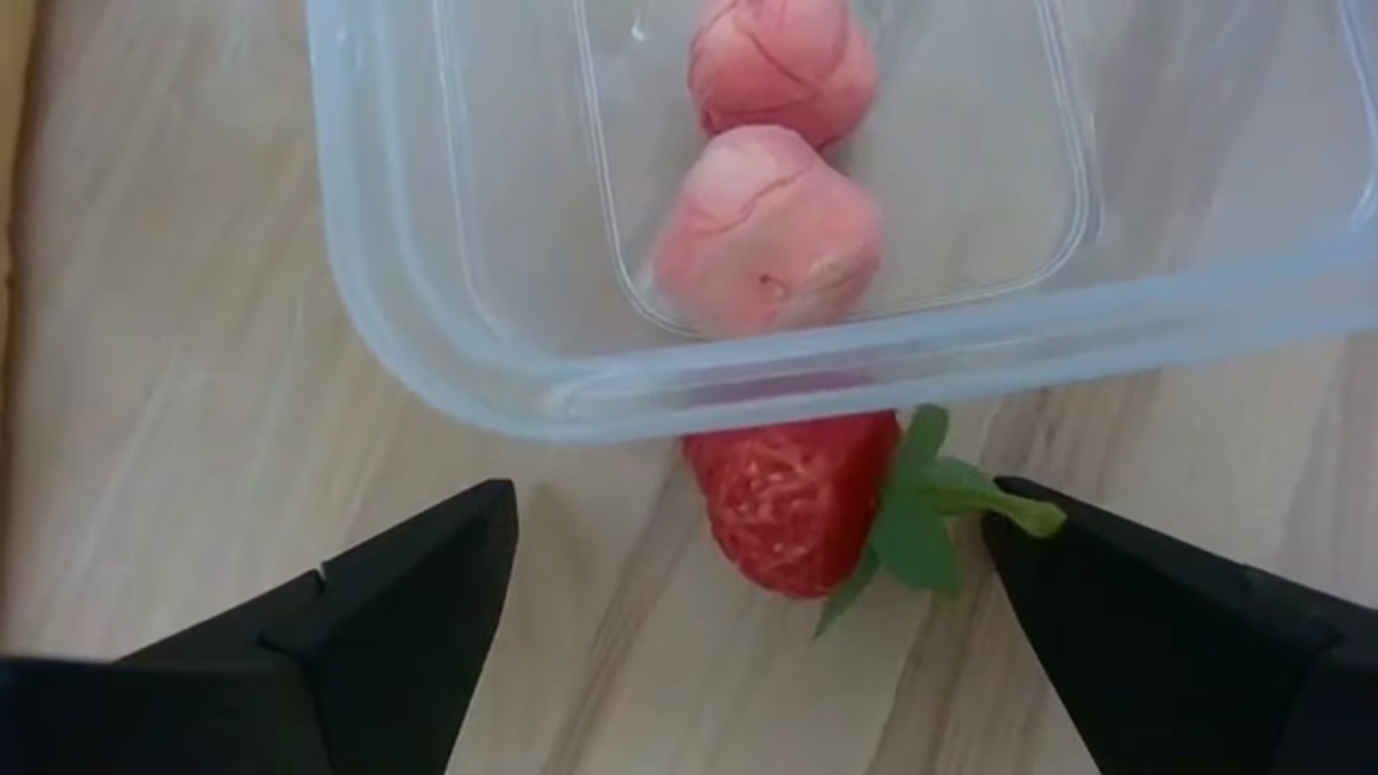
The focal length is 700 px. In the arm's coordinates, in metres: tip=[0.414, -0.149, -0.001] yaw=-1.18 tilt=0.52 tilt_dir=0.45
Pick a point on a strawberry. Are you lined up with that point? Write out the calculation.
Strawberry: pixel (802, 500)
Where the gripper would land: (759, 516)
Offset right in the image ≈ 0.004 m
Offset up in the image ≈ 0.002 m
Image right, in the arm's axes = (cos(yaw), sin(yaw)) = (cos(-1.18), sin(-1.18)) = (0.381, -0.925)
Image up, in the arm's axes = (-sin(yaw), cos(yaw)) = (0.925, 0.381)
Move = offset right · image right + offset up · image up = 0.004 · (0.381, -0.925) + 0.002 · (0.925, 0.381) = (0.003, -0.003) m
New position = tip + move = (0.414, -0.149) + (0.003, -0.003) = (0.417, -0.152) m
Length of the move = √(0.003² + (-0.003)²) = 0.004 m
Lined up (within 0.02 m)? 0.004 < 0.02, so yes
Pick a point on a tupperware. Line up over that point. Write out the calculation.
Tupperware: pixel (466, 354)
Where the gripper would land: (759, 516)
Offset right in the image ≈ -0.050 m
Offset up in the image ≈ 0.028 m
Image right, in the arm's axes = (cos(yaw), sin(yaw)) = (cos(-1.18), sin(-1.18)) = (0.381, -0.925)
Image up, in the arm's axes = (-sin(yaw), cos(yaw)) = (0.925, 0.381)
Move = offset right · image right + offset up · image up = -0.050 · (0.381, -0.925) + 0.028 · (0.925, 0.381) = (0.007, 0.057) m
New position = tip + move = (0.414, -0.149) + (0.007, 0.057) = (0.421, -0.092) m
Length of the move = √(0.007² + 0.057²) = 0.057 m
Lined up to begin with (within 0.02 m)? 0.057 ≥ 0.02, so no
